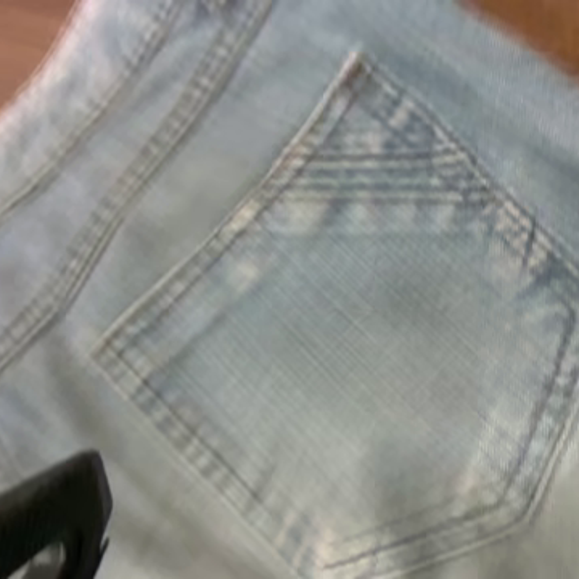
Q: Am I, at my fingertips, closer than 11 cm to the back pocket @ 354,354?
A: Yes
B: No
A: A
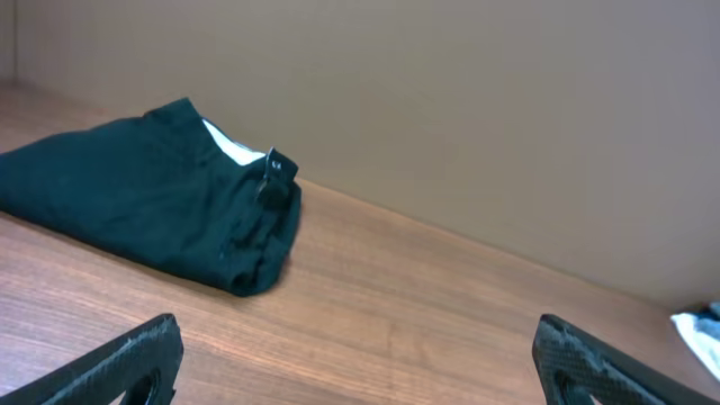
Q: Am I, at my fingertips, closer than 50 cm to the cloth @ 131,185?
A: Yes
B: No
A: A
